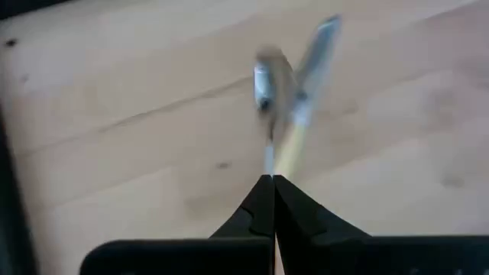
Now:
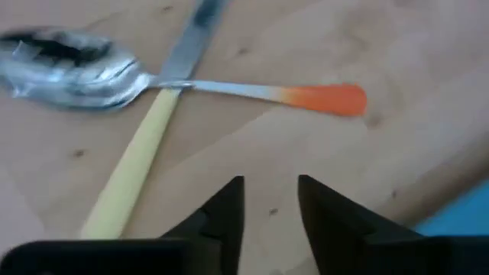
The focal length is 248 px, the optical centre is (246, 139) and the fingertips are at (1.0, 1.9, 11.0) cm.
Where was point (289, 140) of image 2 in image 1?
[374, 185]
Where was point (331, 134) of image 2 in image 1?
[410, 186]
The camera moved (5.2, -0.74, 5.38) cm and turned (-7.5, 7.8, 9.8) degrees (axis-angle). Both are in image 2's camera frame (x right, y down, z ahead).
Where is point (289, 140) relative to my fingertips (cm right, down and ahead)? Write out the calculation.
Same point in image 1: (374, 185)
Lens distortion: small
Corrected for the turn = (374, 185) rotated by (7.5, -7.8, -9.8) degrees = (336, 132)
Parallax in x = 336 - 289 = 47 px
Pixels from centre = 336 - 246 = 90 px
Depth = (focal length * move right - pixels from centre * move ahead) / parallax = (248 * 5.2 - 90 * 5.38) / 47 = (1289.6 - 484.2) / 47 = 805.4 / 47 = 17.1 cm
Right of the camera = (x - centre x) * depth / focal length = (289 - 246) * 17.1 / 248 = 3.0 cm
Down from the camera = (y - centre y) * depth / focal length = (140 - 139) * 17.1 / 248 = 0.1 cm
From the fingertips = (right, down, depth) - fingertips = (3.0, 0.1, 17.1) - (1.0, 1.9, 11.0) = (2.0, -1.8, 6.1) cm
Between the fingers? no
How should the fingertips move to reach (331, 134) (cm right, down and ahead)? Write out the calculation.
Same point in image 1: (410, 186)
Lens distortion: small
Corrected for the turn = (410, 186) rotated by (7.5, -7.8, -9.8) degrees = (367, 128)
Parallax in x = 367 - 331 = 36 px
Pixels from centre = 367 - 246 = 121 px
Depth = (focal length * move right - pixels from centre * move ahead) / parallax = (248 * 5.2 - 121 * 5.38) / 36 = (1289.6 - 650.98) / 36 = 638.62 / 36 = 17.7 cm
Right of the camera = (x - centre x) * depth / focal length = (331 - 246) * 17.7 / 248 = 6.1 cm
Down from the camera = (y - centre y) * depth / focal length = (134 - 139) * 17.7 / 248 = -0.4 cm
From the fingertips = (right, down, depth) - fingertips = (6.1, -0.4, 17.7) - (1.0, 1.9, 11.0) = (5.1, -2.3, 6.7) cm
Between the fingers? no
